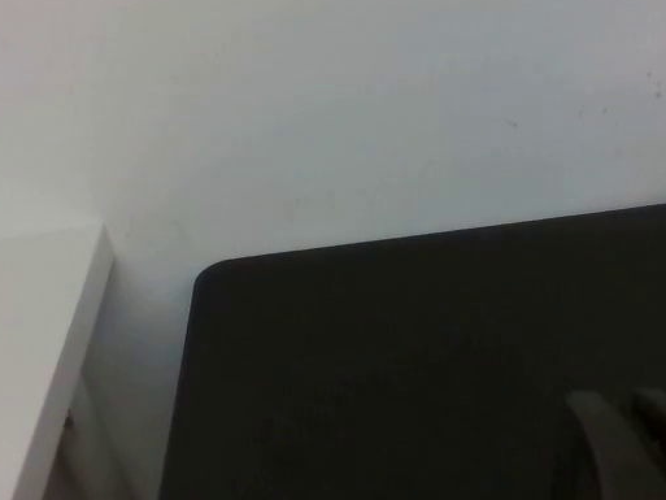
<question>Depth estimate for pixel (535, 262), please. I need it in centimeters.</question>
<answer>~64.8 centimeters</answer>
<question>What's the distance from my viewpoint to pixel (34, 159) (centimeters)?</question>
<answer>~64.7 centimeters</answer>
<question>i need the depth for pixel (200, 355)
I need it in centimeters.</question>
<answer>~58.8 centimeters</answer>
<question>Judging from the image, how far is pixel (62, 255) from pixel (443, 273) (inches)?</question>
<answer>~12.6 inches</answer>
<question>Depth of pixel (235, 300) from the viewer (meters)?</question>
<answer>~0.640 meters</answer>
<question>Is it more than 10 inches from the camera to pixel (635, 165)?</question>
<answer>yes</answer>
